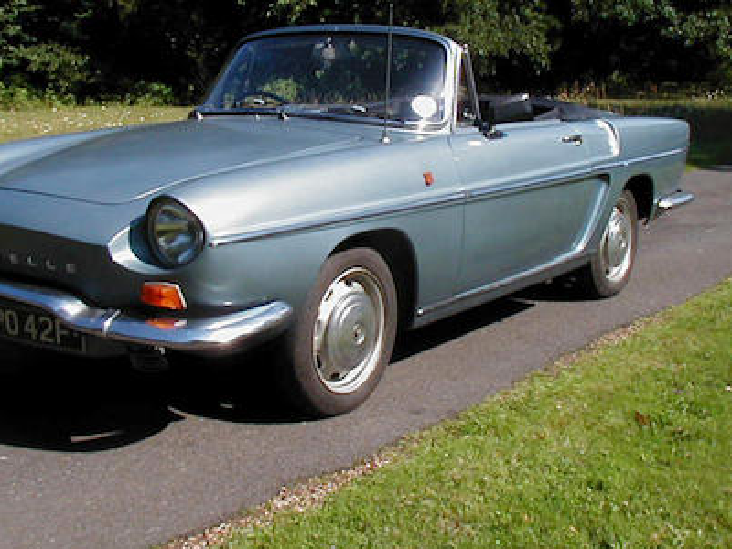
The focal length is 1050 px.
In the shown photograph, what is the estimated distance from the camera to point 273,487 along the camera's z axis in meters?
3.70

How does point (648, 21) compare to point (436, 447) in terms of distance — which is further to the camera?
point (648, 21)

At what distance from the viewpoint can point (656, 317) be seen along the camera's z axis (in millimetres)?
6041

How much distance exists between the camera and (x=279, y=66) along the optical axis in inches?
217

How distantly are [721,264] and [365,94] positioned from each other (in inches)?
143

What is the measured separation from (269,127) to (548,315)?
2.14 meters

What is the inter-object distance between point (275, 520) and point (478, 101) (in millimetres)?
2743

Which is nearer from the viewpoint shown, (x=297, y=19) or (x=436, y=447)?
(x=436, y=447)

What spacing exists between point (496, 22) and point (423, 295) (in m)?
21.3

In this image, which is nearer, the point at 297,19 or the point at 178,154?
the point at 178,154

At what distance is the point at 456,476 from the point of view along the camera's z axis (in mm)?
3742

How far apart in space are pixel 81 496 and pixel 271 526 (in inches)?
28.2

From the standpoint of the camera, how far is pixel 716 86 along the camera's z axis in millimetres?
29972

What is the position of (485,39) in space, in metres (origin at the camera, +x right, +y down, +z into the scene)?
(2.82, -5.53, 24.38)

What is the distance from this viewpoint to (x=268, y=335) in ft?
12.7

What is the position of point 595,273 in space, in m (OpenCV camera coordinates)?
(1.40, -0.01, 6.37)

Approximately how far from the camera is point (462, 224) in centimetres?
489

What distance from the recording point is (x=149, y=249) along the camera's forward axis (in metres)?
3.79

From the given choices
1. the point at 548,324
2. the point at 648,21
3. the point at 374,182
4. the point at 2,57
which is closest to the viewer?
the point at 374,182

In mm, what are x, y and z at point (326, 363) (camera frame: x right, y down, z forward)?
(-162, 365, 4340)

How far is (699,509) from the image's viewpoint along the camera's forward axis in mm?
3525

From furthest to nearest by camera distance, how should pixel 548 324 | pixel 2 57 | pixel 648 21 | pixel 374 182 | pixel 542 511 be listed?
pixel 648 21, pixel 2 57, pixel 548 324, pixel 374 182, pixel 542 511

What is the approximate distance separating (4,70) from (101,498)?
2266 centimetres
